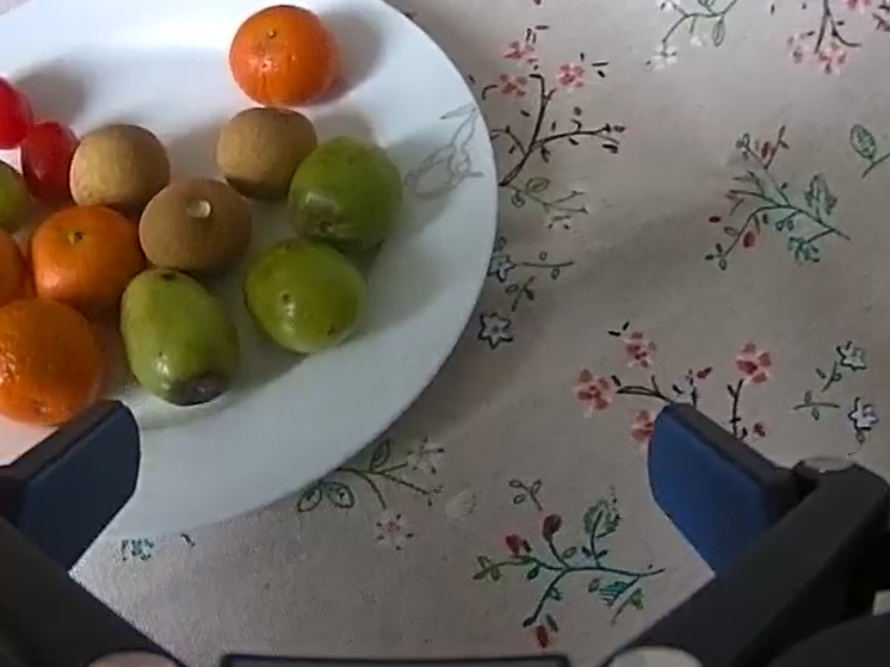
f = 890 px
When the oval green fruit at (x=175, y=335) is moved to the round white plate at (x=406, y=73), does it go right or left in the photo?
right

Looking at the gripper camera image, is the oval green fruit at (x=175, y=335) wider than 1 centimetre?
yep

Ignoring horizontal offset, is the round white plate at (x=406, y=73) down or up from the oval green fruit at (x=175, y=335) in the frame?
up

